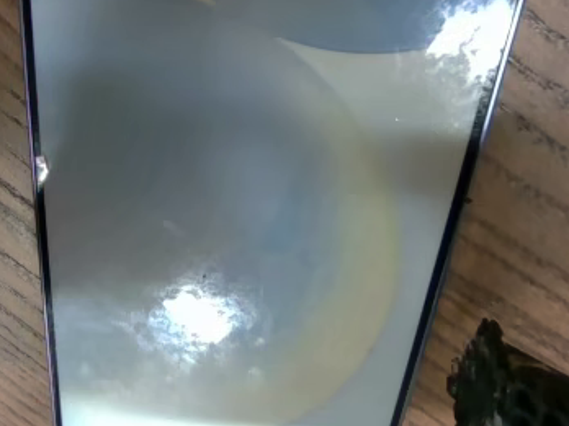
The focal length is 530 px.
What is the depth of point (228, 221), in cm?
9.4
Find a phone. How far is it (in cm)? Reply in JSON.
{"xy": [272, 20], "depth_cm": 8.0}
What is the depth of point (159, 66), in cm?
8.5
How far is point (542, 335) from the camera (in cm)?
10.6
